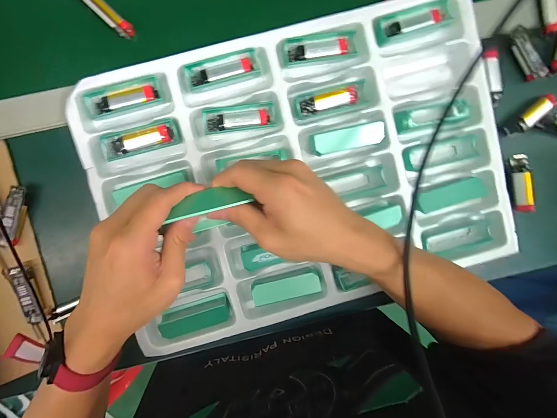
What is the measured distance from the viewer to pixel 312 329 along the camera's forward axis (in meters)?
0.353

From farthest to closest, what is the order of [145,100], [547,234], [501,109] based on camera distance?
[547,234], [501,109], [145,100]

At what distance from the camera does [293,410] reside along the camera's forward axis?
232mm

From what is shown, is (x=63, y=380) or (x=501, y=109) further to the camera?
(x=501, y=109)

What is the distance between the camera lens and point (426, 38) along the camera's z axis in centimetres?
34.6

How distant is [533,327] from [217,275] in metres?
0.309

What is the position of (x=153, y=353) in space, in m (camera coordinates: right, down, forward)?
(-0.143, 0.163, 0.330)

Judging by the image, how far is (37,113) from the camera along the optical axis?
317 millimetres

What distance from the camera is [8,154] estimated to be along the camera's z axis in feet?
1.037

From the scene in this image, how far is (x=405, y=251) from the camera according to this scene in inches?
9.92

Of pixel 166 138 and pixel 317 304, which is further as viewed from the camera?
pixel 317 304

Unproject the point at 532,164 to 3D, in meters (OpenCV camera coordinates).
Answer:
(0.372, -0.066, 0.463)

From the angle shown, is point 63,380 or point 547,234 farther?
point 547,234

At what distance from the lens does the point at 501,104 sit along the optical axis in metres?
0.391

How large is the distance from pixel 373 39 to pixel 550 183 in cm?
34.0

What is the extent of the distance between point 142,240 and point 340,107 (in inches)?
10.19

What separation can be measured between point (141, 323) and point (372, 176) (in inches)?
11.16

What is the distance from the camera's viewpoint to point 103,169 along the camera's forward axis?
31.9 cm

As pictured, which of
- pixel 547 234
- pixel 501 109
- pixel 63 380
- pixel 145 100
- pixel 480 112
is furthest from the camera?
pixel 547 234

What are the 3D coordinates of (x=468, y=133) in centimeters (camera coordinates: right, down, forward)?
(22.1, -8.8, 36.3)

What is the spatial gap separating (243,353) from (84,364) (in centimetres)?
17.3

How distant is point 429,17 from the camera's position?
0.343 meters
